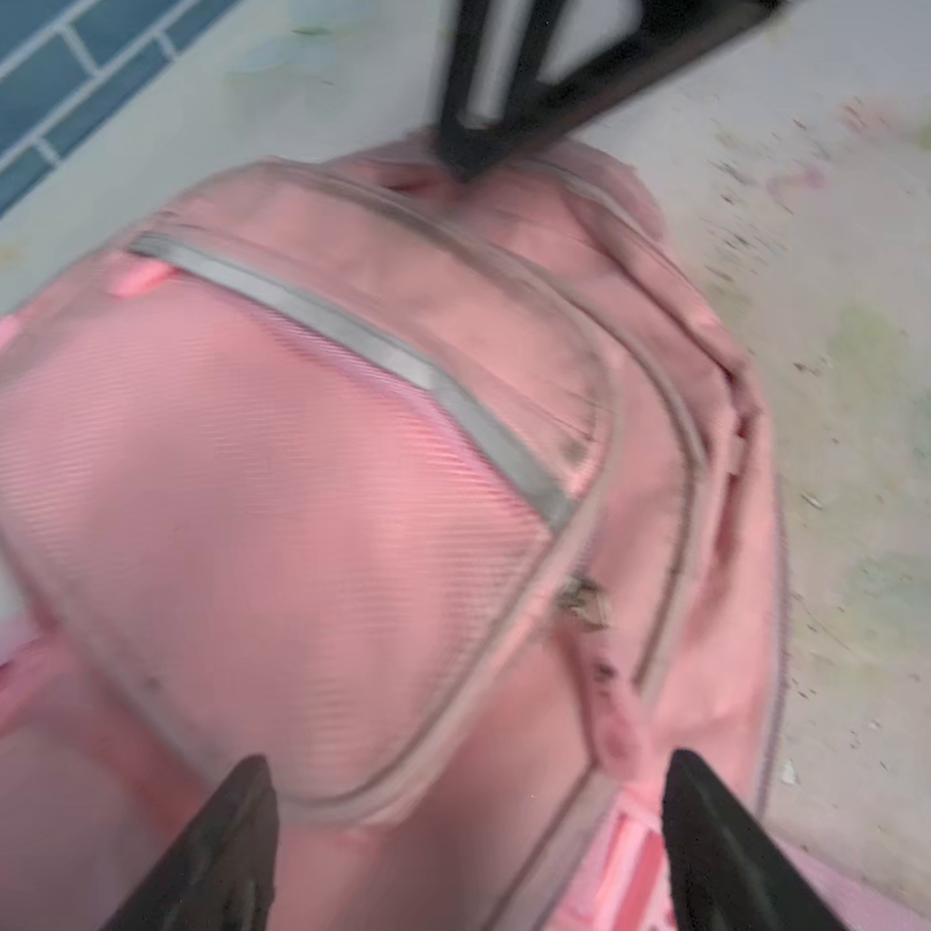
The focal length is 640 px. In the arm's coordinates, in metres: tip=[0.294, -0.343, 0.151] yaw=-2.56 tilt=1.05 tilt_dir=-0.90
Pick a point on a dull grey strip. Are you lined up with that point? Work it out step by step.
Dull grey strip: at (332, 322)
Going straight down, the gripper lands at: (499, 808)
Gap right in the picture ≈ -0.043 m
Gap up in the picture ≈ 0.118 m
Picture right, in the arm's axes = (cos(yaw), sin(yaw)) = (cos(-2.56), sin(-2.56)) = (-0.836, -0.549)
Picture up, in the arm's axes = (-sin(yaw), cos(yaw)) = (0.549, -0.836)
Move = gap right · picture right + gap up · picture up = -0.043 · (-0.836, -0.549) + 0.118 · (0.549, -0.836) = (0.101, -0.075) m
New position = tip + move = (0.294, -0.343) + (0.101, -0.075) = (0.395, -0.418) m
Length of the move = √(0.101² + (-0.075)²) = 0.126 m
Lined up (within 0.02 m)? 0.126 ≥ 0.02, so no
